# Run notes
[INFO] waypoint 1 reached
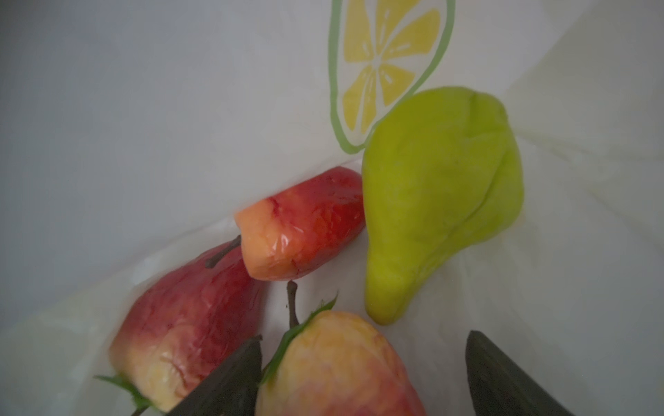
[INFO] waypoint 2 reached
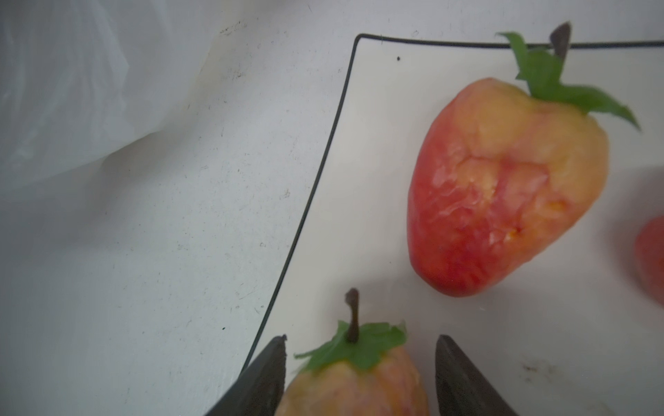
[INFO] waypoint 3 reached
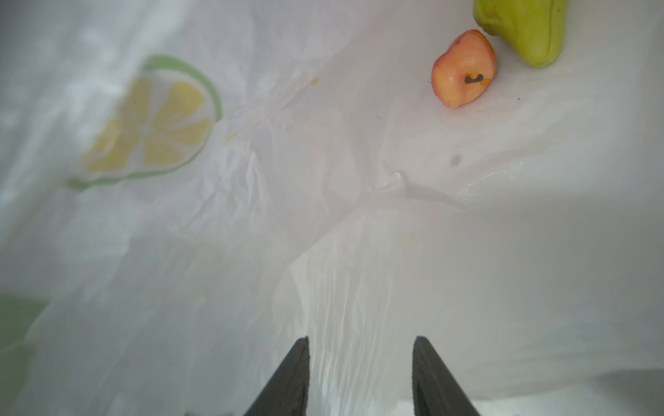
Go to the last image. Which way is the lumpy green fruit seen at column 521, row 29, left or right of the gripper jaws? Right.
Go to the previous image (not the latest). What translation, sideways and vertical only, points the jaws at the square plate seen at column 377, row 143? Right 2.4 centimetres, up 5.8 centimetres.
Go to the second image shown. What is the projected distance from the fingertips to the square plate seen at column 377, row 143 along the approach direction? 7.0 centimetres.
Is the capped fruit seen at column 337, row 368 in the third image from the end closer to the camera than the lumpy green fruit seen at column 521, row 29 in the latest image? Yes.
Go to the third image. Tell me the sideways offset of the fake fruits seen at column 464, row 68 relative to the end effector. Right 10.6 centimetres.
